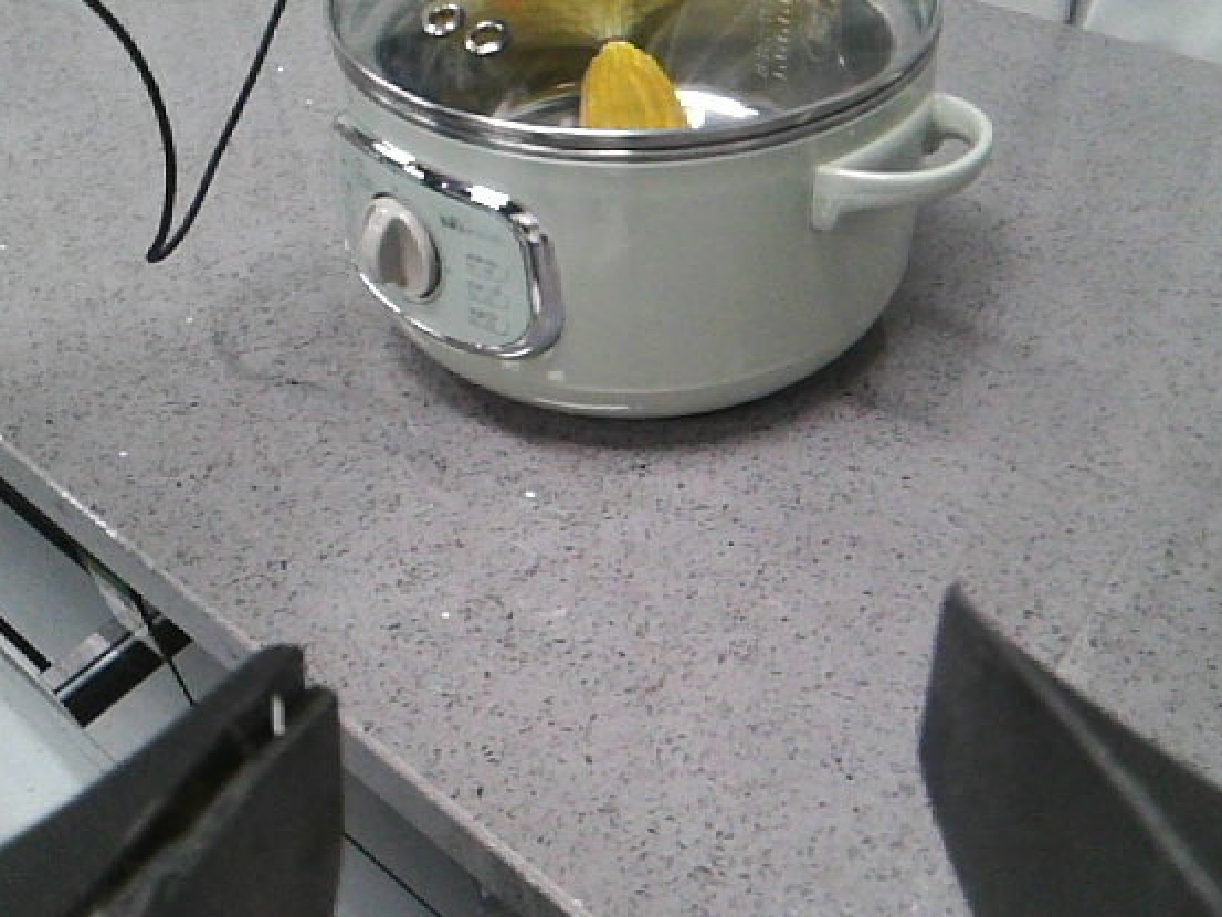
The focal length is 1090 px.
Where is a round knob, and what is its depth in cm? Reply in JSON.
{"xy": [396, 248], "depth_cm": 39.6}
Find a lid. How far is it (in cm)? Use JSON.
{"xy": [774, 23], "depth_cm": 51.1}
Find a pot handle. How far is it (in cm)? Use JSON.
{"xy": [843, 188], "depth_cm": 36.6}
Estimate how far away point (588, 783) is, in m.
0.34
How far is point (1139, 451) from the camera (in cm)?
43.7
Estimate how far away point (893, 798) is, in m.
0.33
